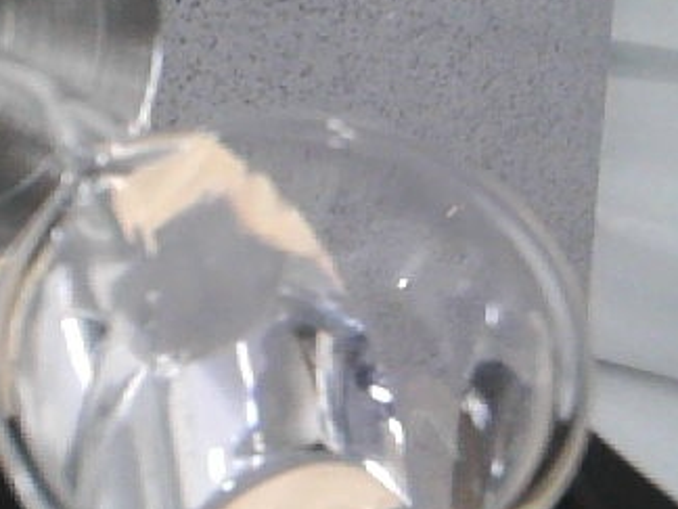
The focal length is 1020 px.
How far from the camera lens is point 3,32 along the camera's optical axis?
0.381 feet

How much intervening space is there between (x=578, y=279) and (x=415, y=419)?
51.0 centimetres

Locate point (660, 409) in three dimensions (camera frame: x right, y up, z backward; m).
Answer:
(0.187, -0.089, -0.623)

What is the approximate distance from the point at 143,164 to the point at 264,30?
0.271 meters

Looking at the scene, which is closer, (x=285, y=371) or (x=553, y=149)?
(x=285, y=371)

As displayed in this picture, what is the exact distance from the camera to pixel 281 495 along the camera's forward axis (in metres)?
0.104

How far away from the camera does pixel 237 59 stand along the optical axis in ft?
1.133

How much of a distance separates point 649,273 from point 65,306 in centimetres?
53.5

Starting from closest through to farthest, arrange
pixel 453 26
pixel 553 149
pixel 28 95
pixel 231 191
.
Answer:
pixel 231 191
pixel 28 95
pixel 453 26
pixel 553 149

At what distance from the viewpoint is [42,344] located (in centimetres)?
8.8

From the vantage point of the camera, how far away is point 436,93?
44.2 centimetres

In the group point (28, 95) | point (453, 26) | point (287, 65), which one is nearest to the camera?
point (28, 95)

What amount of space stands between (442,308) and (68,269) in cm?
4.2

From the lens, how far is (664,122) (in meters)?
0.577

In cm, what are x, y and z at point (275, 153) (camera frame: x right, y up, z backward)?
(-0.6, 0.9, -9.0)

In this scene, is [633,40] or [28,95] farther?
[633,40]

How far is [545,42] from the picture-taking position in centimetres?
50.2

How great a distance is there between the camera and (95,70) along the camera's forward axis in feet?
0.385

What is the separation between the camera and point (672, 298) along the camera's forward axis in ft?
1.905

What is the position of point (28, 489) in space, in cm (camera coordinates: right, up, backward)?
(-2.7, -2.0, -9.0)

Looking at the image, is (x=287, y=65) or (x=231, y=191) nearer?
(x=231, y=191)

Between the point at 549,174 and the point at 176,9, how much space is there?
27.7 centimetres

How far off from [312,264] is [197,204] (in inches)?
0.58
